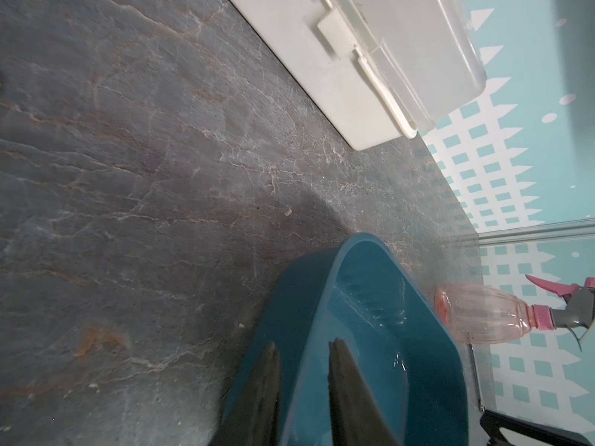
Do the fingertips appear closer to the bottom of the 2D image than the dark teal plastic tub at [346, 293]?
yes
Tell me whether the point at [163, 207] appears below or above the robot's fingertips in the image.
above
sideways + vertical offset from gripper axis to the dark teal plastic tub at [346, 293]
4.2 cm to the right, 7.4 cm down
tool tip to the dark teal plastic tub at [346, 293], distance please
14.1 cm
